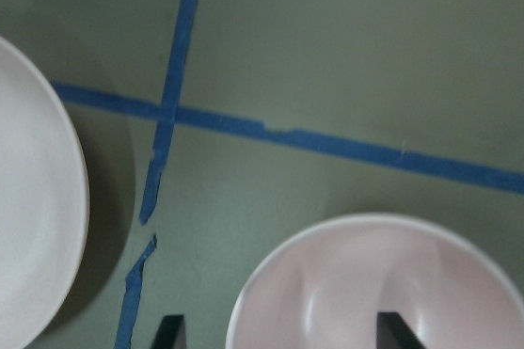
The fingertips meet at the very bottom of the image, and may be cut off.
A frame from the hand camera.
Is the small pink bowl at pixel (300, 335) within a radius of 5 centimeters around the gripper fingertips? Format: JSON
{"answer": false}
